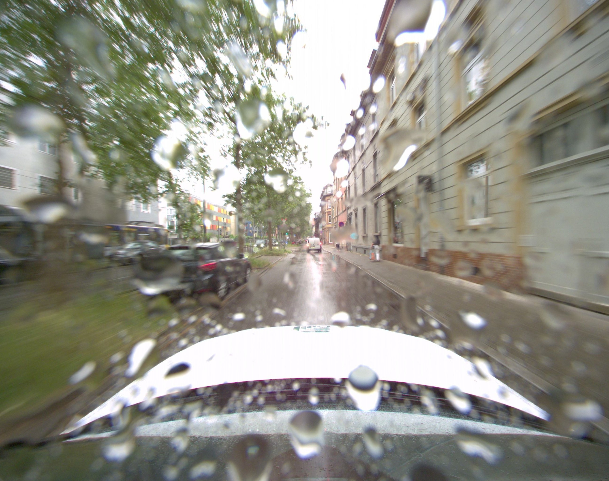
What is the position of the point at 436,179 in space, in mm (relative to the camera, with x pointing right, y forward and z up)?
(4555, 8139, 2114)

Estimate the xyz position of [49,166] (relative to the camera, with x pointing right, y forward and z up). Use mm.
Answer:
(-3775, 3325, 1051)

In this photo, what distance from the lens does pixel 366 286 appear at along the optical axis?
741 cm

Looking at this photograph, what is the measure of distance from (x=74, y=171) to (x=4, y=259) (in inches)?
344

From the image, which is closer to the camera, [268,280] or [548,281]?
[548,281]

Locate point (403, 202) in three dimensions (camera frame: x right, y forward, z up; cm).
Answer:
(452, 1091, 174)

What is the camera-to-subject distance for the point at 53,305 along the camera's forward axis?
317 centimetres

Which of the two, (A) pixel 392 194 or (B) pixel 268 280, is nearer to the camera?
(B) pixel 268 280

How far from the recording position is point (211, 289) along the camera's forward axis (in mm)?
5356

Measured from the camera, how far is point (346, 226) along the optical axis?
27.4 metres

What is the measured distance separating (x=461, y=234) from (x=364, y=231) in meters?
11.9

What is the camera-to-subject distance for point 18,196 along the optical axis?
1792cm

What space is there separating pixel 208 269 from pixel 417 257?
822cm

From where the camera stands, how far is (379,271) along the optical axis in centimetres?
1006

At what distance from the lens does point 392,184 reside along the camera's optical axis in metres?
12.2

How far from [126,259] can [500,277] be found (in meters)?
9.01

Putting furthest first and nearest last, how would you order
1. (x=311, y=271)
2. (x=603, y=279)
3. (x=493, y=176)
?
(x=311, y=271), (x=493, y=176), (x=603, y=279)

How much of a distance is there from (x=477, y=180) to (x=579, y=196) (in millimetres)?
2504

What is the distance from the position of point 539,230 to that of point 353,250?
1807 centimetres

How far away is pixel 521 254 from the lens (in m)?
5.05

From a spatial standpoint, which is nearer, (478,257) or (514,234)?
(514,234)

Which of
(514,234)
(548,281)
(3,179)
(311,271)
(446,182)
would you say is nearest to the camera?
(548,281)

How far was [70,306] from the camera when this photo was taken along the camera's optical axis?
2.85m
